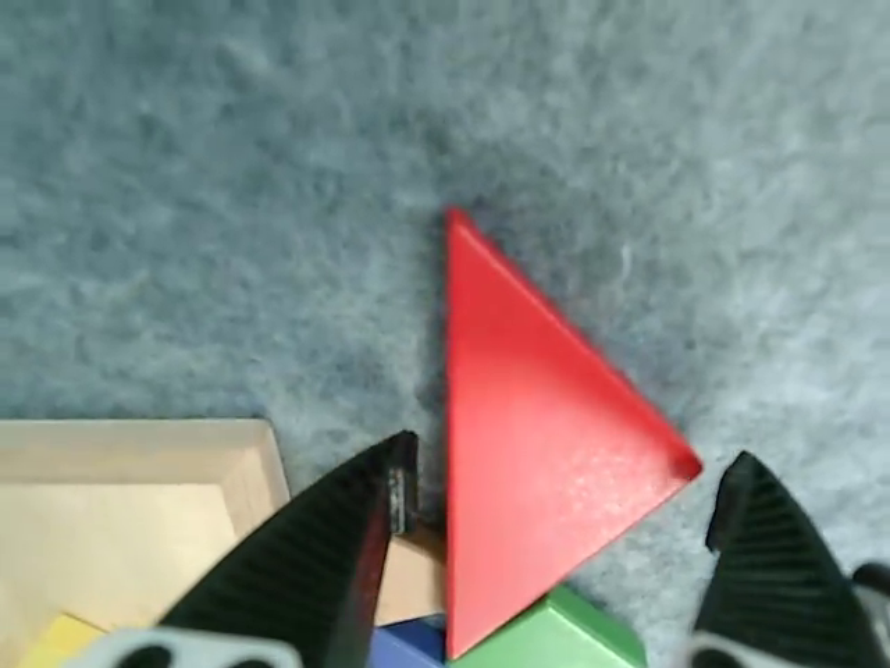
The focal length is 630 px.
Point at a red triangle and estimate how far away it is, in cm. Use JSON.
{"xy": [561, 455], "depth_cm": 11.4}
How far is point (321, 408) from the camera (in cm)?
12.5
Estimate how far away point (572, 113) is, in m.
0.095
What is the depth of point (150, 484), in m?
0.135
